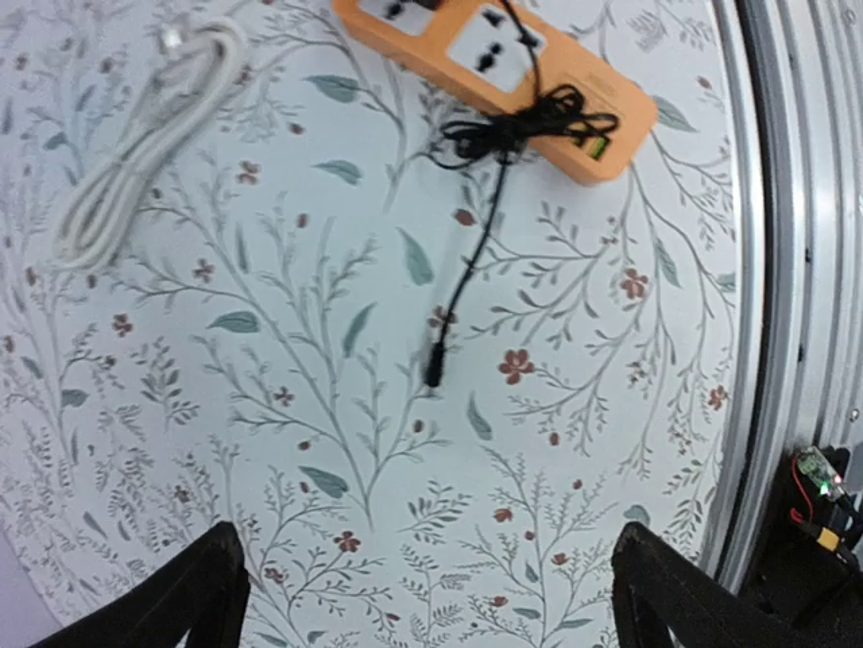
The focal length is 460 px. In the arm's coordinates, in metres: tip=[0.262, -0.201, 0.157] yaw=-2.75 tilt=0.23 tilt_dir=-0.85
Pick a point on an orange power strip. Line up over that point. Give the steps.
Orange power strip: at (465, 46)
Where the gripper would land: (451, 353)
Error right in the image ≈ 0.006 m
Error up in the image ≈ 0.149 m
Image right, in the arm's axes = (cos(yaw), sin(yaw)) = (cos(-2.75), sin(-2.75)) = (-0.924, -0.382)
Image up, in the arm's axes = (-sin(yaw), cos(yaw)) = (0.382, -0.924)
Move = error right × image right + error up × image up = 0.006 × (-0.924, -0.382) + 0.149 × (0.382, -0.924) = (0.051, -0.140) m
New position = tip + move = (0.262, -0.201) + (0.051, -0.140) = (0.313, -0.341) m
Length of the move = √(0.051² + (-0.140)²) = 0.149 m
Lined up before moving (within 0.02 m)? 0.149 ≥ 0.02, so no
